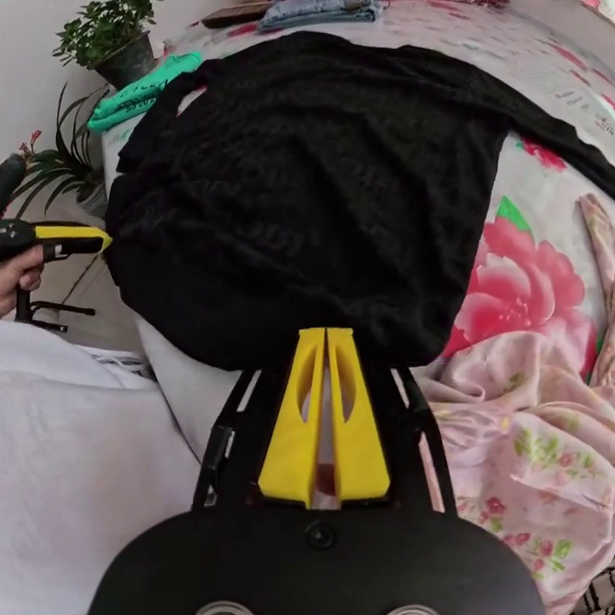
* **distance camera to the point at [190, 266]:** 12.6 inches.
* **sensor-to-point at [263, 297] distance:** 11.4 inches.
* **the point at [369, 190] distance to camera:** 12.0 inches.
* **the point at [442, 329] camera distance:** 9.1 inches.
